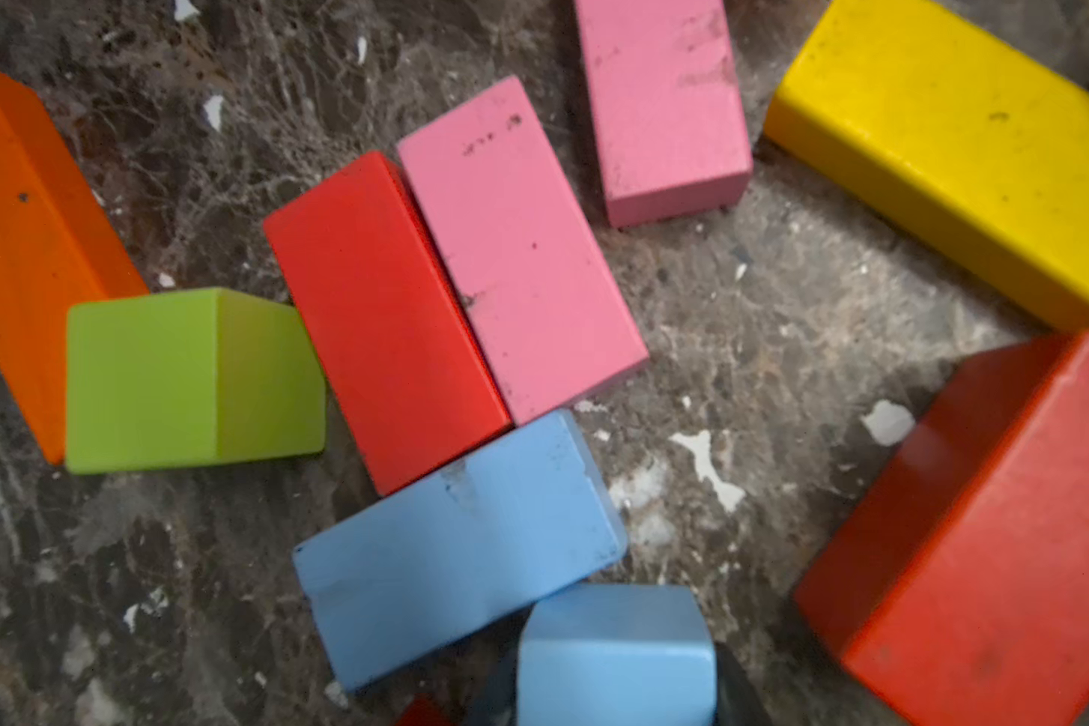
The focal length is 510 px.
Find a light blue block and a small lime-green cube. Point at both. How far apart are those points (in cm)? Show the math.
Light blue block: at (495, 532), depth ≈ 9.6 cm
Small lime-green cube: at (195, 376), depth ≈ 8.8 cm
Difference in the image plane ≈ 5.8 cm
Depth difference = 9.6 − 8.8 = 0.8 cm
Straight-line distance = √(difference in the image plane² + depth difference²) = √(5.8² + 0.8²) = 5.9 cm
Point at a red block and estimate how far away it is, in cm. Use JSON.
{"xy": [1024, 535], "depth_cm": 7.3}
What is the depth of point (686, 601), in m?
0.094
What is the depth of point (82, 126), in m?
0.129
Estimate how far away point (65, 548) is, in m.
0.121
